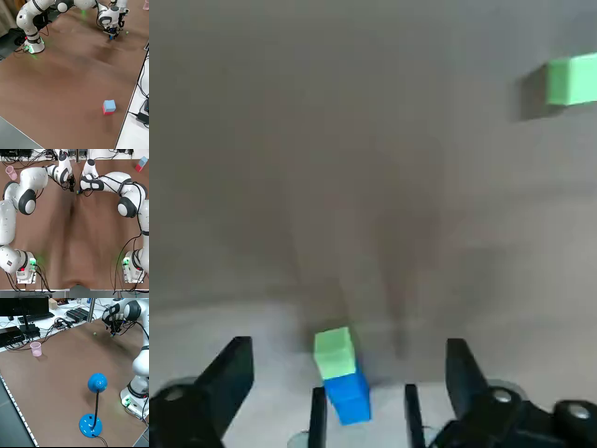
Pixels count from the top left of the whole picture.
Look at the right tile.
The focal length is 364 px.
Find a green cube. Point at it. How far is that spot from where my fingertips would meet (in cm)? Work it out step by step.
Where the fingertips would meet: at (351, 346), depth: about 15.6 cm
Green cube: at (580, 78), depth: about 16.4 cm
Forward = object depth - fingertip depth = 16.4 - 15.6 = 0.8 cm
Right of the fingertips: about 10.4 cm
Down from the fingertips: about -12.0 cm
Straight-line distance = sqrt(forward^2 + right^2 + down^2) = sqrt(0.8^2 + 10.4^2 + (-12.0)^2) = 15.9 cm
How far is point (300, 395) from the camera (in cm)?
23.3
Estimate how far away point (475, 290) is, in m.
0.215
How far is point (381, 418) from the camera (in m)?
0.244
